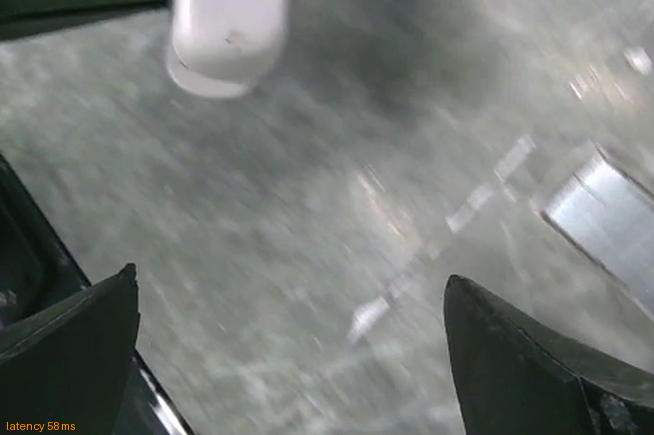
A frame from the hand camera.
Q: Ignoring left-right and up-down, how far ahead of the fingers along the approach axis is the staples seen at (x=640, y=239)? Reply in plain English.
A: That'd be 0.037 m.
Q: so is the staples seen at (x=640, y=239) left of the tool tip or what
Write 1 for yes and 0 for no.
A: 0
